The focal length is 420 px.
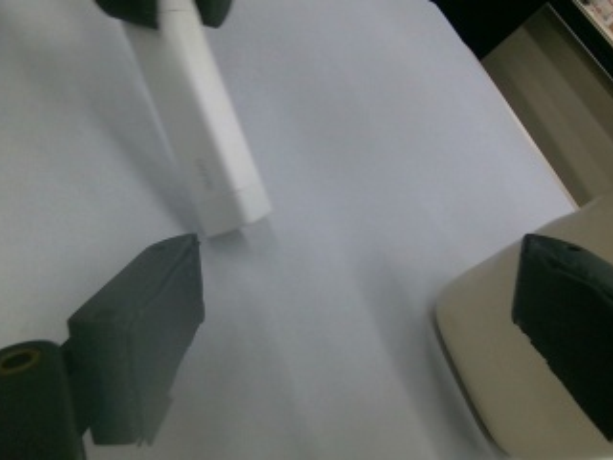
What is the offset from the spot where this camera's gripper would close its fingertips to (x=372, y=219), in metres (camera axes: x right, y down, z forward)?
(0.021, -0.012, 0.099)

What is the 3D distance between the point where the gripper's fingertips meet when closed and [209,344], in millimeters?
56

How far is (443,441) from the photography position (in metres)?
0.160

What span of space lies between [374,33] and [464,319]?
0.891ft

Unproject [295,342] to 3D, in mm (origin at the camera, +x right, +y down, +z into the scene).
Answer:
(-4, 40, 149)

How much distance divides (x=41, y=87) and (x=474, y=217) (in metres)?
0.243

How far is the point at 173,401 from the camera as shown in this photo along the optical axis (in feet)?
0.386

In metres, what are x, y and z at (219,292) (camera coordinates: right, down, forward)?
(-0.030, 0.021, 0.143)

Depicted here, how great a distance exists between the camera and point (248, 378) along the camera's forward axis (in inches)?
5.21

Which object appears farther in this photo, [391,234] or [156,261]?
[391,234]

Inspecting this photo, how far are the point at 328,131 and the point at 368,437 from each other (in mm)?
156

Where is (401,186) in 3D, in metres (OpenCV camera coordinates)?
(0.056, -0.025, 0.243)

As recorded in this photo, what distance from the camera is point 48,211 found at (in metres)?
0.127

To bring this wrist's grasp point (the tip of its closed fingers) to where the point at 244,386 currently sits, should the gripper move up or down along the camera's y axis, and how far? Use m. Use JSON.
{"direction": "down", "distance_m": 0.042}

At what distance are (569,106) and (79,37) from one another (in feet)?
5.095

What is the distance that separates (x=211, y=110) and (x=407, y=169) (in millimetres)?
152

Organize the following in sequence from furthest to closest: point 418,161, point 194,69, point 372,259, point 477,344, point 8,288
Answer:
point 418,161 → point 372,259 → point 477,344 → point 194,69 → point 8,288

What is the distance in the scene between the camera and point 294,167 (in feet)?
0.656

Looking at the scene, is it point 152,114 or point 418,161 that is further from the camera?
point 418,161

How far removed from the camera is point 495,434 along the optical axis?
0.541 ft

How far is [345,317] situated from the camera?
0.549ft

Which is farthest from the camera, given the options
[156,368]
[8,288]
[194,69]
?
[194,69]

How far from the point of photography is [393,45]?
36.3 centimetres

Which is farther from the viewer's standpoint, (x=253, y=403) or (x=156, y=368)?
(x=253, y=403)

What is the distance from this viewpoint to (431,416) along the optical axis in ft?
0.537

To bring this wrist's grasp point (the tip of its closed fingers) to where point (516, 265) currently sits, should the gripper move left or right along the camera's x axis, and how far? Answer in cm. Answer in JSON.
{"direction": "right", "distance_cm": 6.8}

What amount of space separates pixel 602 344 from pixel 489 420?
115 millimetres
